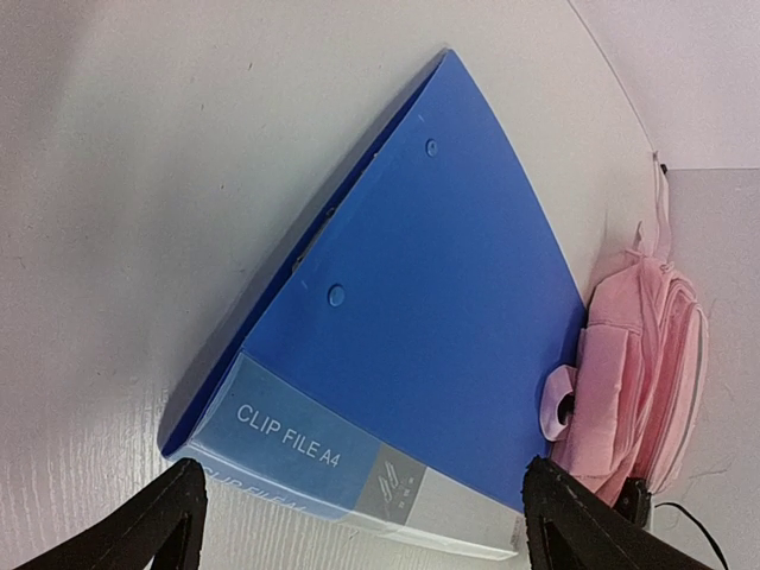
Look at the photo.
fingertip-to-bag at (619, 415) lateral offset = Right 21.4 centimeters.
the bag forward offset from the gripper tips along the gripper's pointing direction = 14.9 centimeters.
